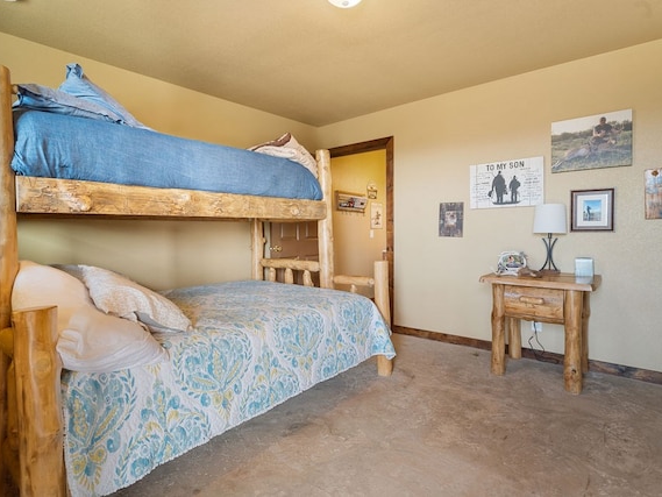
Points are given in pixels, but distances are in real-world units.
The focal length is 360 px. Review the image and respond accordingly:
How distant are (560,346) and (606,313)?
427mm

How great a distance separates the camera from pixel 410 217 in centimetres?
374

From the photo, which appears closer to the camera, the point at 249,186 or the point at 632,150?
the point at 249,186

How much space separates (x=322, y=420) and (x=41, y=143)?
1.90 m

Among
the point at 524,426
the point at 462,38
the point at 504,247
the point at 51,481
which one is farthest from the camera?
the point at 504,247

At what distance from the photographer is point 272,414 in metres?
2.16

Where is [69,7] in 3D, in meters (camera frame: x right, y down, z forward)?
(-1.48, -1.37, 2.02)

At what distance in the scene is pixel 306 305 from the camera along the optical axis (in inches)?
86.7

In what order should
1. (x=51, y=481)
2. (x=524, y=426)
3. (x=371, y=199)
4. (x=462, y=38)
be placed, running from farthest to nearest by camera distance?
1. (x=371, y=199)
2. (x=462, y=38)
3. (x=524, y=426)
4. (x=51, y=481)

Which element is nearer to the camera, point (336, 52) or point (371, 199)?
point (336, 52)

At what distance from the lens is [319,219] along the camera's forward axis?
2.76m

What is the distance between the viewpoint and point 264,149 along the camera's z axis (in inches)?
94.1

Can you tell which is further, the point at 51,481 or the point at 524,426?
the point at 524,426

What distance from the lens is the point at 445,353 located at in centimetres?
322

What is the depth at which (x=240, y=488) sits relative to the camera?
153 cm

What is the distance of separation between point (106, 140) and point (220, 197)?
603mm

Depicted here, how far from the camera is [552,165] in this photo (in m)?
2.91

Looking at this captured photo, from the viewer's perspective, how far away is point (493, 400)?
2.28 metres

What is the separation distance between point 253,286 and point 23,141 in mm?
1889

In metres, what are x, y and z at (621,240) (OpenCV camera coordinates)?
(2.15, -0.06, 2.66)

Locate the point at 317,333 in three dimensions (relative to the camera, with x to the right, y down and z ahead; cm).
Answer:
(-8, 50, 209)

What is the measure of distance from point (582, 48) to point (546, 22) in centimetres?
58

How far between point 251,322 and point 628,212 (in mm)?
2780
